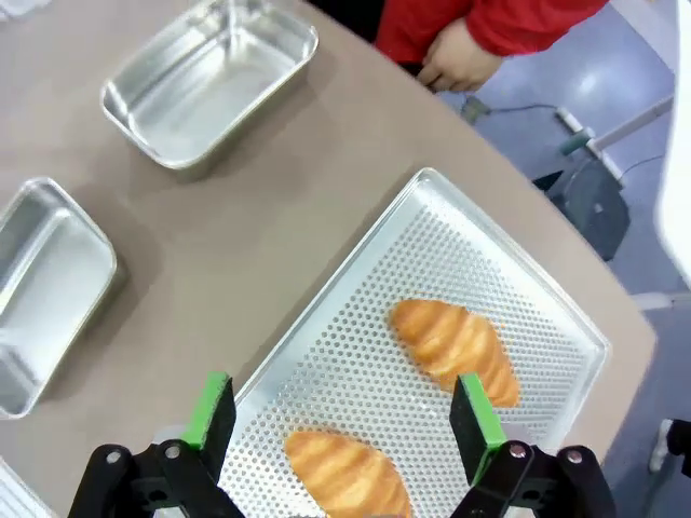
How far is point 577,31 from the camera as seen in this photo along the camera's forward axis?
175.7cm

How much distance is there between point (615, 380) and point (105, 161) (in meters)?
0.619

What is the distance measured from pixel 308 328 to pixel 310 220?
95mm

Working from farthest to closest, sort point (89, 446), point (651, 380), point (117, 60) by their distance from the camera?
point (651, 380), point (117, 60), point (89, 446)

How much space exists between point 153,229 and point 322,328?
0.571 ft

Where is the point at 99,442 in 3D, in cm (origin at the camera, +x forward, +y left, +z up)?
(27.9, 22.4, -16.1)

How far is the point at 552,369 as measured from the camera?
36.9 centimetres

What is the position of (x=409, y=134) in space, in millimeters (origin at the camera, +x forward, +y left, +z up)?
(377, -64, 134)

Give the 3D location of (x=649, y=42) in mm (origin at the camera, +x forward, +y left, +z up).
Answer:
(1967, -2334, 1724)

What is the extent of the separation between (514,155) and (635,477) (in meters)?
1.693

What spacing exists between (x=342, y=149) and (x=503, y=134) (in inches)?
54.46

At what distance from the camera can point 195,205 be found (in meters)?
0.327

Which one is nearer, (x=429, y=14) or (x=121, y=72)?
(x=121, y=72)

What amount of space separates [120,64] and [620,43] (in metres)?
2.879

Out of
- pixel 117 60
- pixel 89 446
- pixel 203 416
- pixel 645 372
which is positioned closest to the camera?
pixel 203 416

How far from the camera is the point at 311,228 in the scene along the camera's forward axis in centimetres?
34.4

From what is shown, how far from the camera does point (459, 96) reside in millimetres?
1475

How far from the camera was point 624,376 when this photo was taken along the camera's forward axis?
1.283ft

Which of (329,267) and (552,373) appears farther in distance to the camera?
(552,373)

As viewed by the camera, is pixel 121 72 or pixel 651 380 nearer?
pixel 121 72

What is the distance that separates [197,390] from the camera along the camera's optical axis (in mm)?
305

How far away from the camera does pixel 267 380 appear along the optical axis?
31.6 centimetres

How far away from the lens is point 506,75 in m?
1.559
